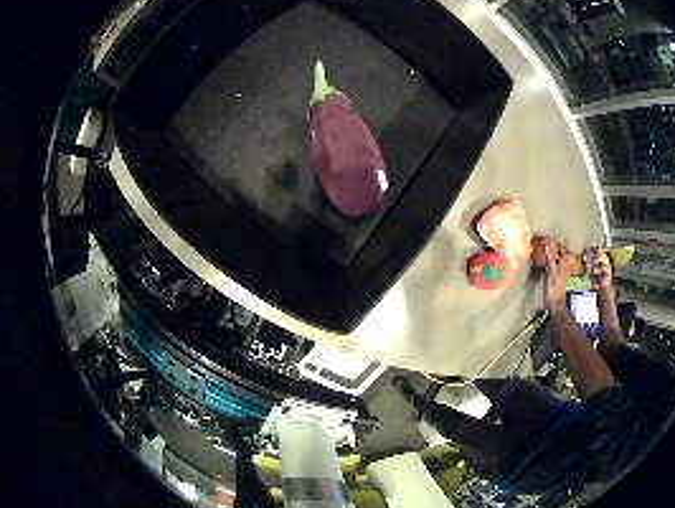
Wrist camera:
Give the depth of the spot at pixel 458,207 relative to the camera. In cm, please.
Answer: About 28.8 cm.
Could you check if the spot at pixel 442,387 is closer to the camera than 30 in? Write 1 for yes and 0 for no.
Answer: 0
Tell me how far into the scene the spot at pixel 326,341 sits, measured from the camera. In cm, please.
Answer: Its depth is about 32.6 cm.
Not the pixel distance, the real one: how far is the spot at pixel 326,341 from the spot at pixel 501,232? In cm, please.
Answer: My estimate is 35.8 cm.
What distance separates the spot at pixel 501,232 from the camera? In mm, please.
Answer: That's 245 mm.
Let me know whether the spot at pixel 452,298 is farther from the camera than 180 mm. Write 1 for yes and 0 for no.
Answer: 1
